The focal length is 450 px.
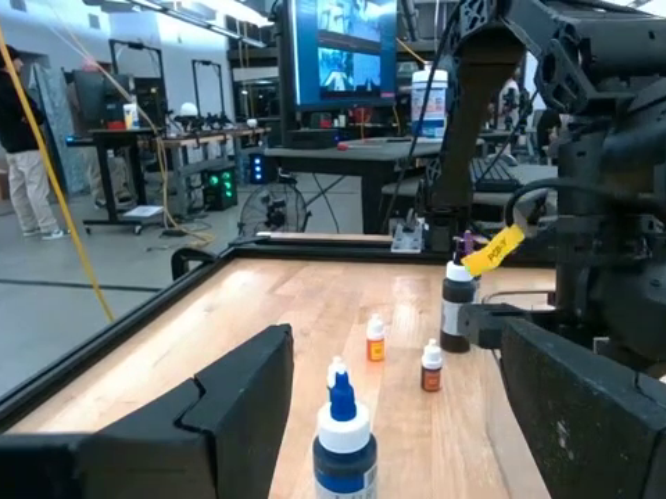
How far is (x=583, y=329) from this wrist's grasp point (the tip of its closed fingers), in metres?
0.20

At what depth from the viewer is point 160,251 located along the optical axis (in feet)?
11.27

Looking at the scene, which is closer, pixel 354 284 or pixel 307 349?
pixel 307 349

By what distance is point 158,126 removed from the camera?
375.5 centimetres

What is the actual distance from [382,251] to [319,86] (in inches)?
27.37

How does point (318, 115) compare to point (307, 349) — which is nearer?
point (307, 349)

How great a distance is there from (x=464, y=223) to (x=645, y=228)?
49.4cm

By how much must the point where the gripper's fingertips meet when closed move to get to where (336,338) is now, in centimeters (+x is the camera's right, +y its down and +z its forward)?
(-1.0, 8.1, 39.8)

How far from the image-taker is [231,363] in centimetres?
8.2

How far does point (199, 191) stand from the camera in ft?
15.02

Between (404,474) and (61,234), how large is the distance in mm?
4401

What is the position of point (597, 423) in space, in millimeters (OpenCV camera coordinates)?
(41, 27, 68)

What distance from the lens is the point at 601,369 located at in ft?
0.24

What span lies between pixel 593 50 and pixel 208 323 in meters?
0.48

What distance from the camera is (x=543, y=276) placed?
2.172ft

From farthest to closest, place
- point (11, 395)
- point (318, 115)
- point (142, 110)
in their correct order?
point (142, 110), point (318, 115), point (11, 395)

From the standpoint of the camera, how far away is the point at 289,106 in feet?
3.99

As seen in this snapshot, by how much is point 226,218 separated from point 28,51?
2.83 m

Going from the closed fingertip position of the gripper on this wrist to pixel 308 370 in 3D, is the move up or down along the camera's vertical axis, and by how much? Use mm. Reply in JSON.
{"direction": "down", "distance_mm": 100}

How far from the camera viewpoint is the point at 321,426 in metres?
0.23

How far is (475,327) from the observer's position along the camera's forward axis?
0.26 m

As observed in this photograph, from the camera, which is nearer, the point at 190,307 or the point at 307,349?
the point at 307,349

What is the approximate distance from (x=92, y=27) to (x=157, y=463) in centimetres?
601.0

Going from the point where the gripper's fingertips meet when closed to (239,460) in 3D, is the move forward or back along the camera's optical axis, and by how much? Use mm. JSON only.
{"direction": "back", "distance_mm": 39}

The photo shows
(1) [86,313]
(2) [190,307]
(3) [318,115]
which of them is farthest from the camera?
(1) [86,313]

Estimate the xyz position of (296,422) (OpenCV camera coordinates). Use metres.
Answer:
(-0.030, 0.144, 0.373)

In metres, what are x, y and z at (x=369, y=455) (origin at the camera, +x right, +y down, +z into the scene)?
(0.019, 0.107, 0.231)
